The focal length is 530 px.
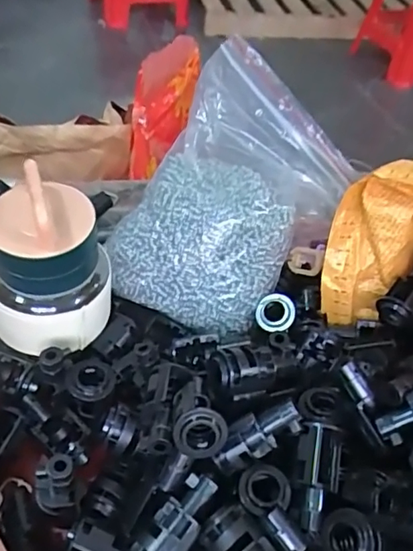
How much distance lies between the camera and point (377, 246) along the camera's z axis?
1.140 ft

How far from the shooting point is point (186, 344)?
35.1cm

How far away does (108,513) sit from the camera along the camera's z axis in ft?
0.948

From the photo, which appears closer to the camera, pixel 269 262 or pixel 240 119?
pixel 269 262

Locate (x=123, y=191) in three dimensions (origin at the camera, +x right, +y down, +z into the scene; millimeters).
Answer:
(-71, -71, 453)

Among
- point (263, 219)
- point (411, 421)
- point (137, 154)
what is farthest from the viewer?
point (137, 154)

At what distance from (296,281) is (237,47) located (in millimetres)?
185

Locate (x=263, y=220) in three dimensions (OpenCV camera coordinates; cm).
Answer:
(3.8, -3.7, 35.9)

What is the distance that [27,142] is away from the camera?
23.60 inches

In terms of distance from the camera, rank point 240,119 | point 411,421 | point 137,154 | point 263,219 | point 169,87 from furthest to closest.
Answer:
point 169,87 > point 137,154 > point 240,119 > point 263,219 > point 411,421

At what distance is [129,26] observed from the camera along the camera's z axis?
2485mm

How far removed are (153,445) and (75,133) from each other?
0.458 m

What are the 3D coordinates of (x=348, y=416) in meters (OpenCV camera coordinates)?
(0.078, 0.077, 0.294)

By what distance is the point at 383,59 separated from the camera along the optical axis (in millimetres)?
2233

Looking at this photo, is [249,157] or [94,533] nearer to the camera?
[94,533]

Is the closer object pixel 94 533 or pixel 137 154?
pixel 94 533

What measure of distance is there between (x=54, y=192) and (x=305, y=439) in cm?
20.0

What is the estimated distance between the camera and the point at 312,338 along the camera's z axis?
13.10 inches

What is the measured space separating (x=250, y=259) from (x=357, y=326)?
9.1cm

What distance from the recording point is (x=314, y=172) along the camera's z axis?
1.332 feet

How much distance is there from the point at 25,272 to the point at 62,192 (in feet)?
0.178

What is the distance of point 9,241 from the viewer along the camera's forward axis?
28.9 cm

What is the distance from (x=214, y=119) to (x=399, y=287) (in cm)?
17.7
